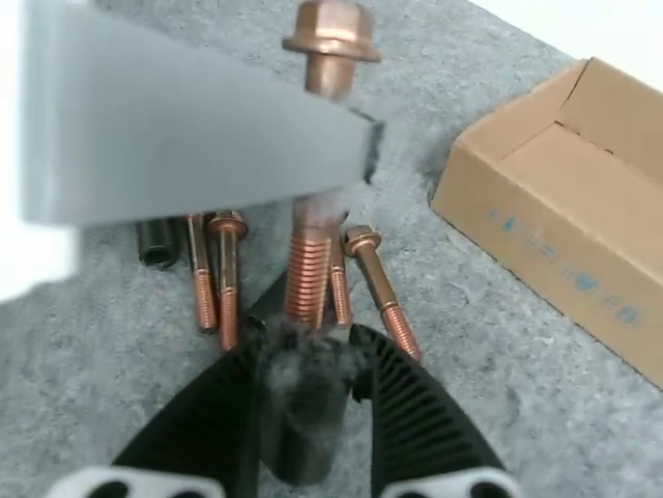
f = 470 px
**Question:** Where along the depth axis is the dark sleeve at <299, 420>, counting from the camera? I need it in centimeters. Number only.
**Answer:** 10.7

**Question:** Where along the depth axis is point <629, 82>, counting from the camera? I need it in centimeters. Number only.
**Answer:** 30.0

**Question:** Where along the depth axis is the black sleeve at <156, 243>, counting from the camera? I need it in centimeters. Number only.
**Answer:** 22.4

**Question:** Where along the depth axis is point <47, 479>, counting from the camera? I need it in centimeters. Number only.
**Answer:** 16.8

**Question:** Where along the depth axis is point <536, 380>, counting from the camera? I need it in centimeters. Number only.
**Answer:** 21.6

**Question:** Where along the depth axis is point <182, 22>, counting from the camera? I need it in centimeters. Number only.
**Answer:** 37.8

